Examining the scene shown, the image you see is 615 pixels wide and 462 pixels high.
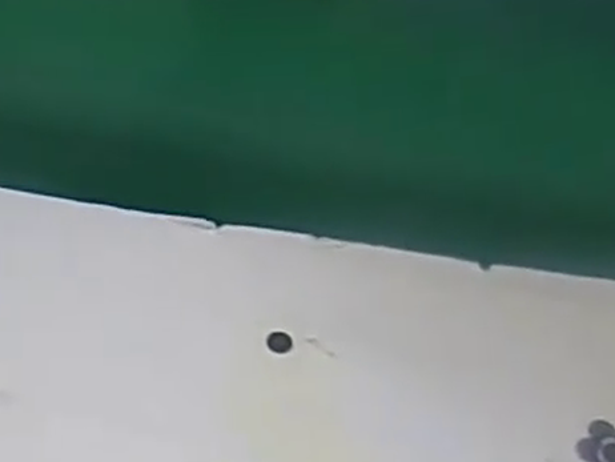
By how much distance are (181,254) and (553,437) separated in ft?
0.545

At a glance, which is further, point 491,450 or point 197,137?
point 197,137

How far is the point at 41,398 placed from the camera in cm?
39.3

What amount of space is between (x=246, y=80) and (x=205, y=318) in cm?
89.7

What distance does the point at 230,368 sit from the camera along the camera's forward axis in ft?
1.321

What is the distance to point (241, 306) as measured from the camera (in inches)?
16.44

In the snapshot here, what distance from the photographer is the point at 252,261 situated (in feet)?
1.419

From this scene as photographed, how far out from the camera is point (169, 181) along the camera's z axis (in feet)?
4.421

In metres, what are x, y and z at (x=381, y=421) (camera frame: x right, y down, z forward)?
(0.027, 0.072, 0.393)

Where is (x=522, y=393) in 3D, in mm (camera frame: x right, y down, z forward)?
(83, 62, 407)

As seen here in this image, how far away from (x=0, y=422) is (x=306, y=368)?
4.79 inches

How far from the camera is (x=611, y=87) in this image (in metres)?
1.782

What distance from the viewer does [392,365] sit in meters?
0.409

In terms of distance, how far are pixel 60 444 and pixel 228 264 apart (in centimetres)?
10.3

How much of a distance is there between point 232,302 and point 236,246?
0.029m

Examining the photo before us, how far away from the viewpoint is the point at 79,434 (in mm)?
382

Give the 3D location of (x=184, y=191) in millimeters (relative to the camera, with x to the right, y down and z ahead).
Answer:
(-170, -55, 1347)

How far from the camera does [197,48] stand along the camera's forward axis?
1282mm

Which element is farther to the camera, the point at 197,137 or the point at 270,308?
the point at 197,137

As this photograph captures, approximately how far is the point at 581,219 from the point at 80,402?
5.419 feet
